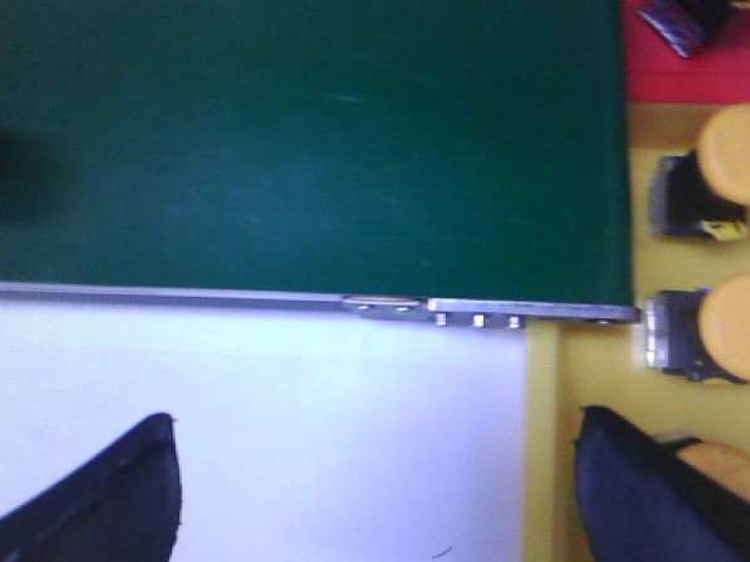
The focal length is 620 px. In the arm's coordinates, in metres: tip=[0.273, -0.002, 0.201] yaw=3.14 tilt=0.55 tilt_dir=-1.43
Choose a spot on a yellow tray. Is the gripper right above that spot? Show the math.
Yellow tray: pixel (585, 365)
Spot straight below the gripper: (425, 427)
Error right in the picture ≈ 0.077 m
Error up in the picture ≈ 0.028 m
Picture right, in the arm's axes = (cos(yaw), sin(yaw)) = (cos(3.14), sin(3.14)) = (-1.000, 0.002)
Picture up, in the arm's axes = (-sin(yaw), cos(yaw)) = (-0.002, -1.000)
Move = error right × picture right + error up × picture up = 0.077 × (-1.000, 0.002) + 0.028 × (-0.002, -1.000) = (-0.077, -0.028) m
Target = tip + move = (0.273, -0.002) + (-0.077, -0.028) = (0.196, -0.030) m
Distance to move = √((-0.077)² + (-0.028)²) = 0.082 m
Lined up (within 0.02 m)? 0.082 ≥ 0.02, so no
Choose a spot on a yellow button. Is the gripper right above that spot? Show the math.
Yellow button: pixel (741, 142)
Spot straight below the gripper: (425, 427)
Error right in the picture ≈ 0.121 m
Error up in the picture ≈ 0.103 m
Picture right, in the arm's axes = (cos(yaw), sin(yaw)) = (cos(3.14), sin(3.14)) = (-1.000, 0.002)
Picture up, in the arm's axes = (-sin(yaw), cos(yaw)) = (-0.002, -1.000)
Move = error right × picture right + error up × picture up = 0.121 × (-1.000, 0.002) + 0.103 × (-0.002, -1.000) = (-0.121, -0.103) m
Target = tip + move = (0.273, -0.002) + (-0.121, -0.103) = (0.152, -0.105) m
Distance to move = √((-0.121)² + (-0.103)²) = 0.159 m
Lined up (within 0.02 m)? 0.159 ≥ 0.02, so no
